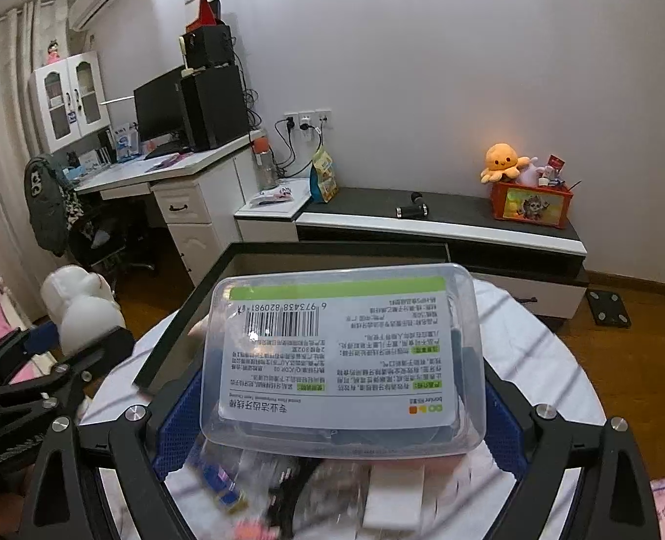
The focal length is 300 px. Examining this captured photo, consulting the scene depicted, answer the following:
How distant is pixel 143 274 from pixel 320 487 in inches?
81.53

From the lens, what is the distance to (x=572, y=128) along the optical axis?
87.8cm

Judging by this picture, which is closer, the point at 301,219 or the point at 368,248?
the point at 368,248

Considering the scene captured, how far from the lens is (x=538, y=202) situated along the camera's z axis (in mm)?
952

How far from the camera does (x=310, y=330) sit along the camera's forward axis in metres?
0.088

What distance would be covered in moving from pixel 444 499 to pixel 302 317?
199 mm

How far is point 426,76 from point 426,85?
0.144 ft

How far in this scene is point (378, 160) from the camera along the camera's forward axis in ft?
4.313

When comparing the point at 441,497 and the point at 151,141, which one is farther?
the point at 151,141

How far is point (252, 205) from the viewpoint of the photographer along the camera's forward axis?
4.291 ft

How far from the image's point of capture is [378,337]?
0.083m

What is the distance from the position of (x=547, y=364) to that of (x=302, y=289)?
28.2 centimetres

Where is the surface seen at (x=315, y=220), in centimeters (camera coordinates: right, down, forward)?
(-6.7, -19.7, 120.2)

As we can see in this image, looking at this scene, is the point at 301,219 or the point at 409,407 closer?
the point at 409,407

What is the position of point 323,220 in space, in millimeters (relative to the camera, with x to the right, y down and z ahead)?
(-37, -197, 1193)

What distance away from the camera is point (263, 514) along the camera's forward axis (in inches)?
6.81

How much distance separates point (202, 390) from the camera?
0.086m

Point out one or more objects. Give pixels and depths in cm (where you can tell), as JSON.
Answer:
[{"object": "clear labelled box", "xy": [344, 358]}, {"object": "cluttered round bench", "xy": [539, 358], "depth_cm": 24.5}]
